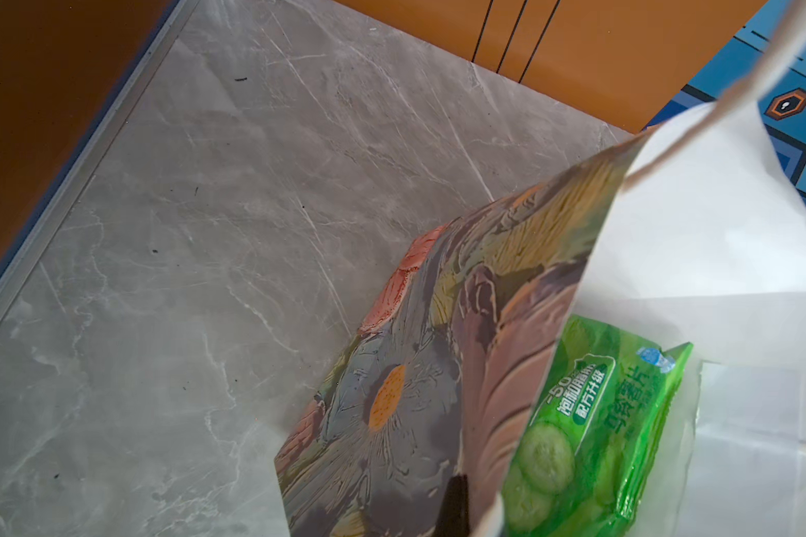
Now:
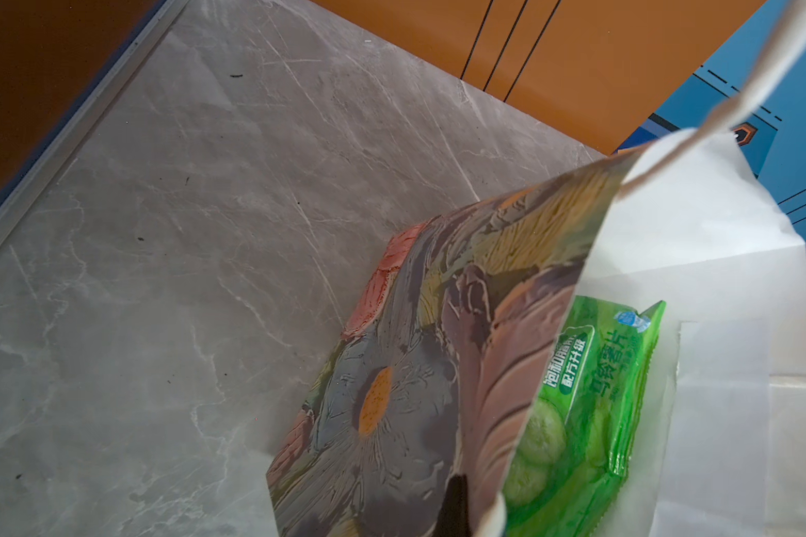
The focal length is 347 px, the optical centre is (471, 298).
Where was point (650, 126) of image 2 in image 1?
[682, 99]
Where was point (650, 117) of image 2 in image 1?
[683, 88]
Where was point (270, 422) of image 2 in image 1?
[278, 426]
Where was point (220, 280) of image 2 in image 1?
[229, 288]
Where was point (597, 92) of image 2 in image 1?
[621, 65]
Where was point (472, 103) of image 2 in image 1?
[484, 87]
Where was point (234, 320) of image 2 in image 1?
[242, 327]
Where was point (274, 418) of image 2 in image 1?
[282, 422]
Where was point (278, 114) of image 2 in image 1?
[282, 115]
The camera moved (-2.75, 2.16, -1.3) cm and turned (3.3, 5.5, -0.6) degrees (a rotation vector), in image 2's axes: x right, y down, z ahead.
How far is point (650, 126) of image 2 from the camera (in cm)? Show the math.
In image 1: (682, 99)
Lens distortion: small, but non-square pixels can throw off triangulation
Depth ≈ 54.6 cm
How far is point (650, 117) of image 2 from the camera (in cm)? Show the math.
In image 1: (683, 88)
Lens distortion: small, but non-square pixels can throw off triangulation
Depth ≈ 53.3 cm
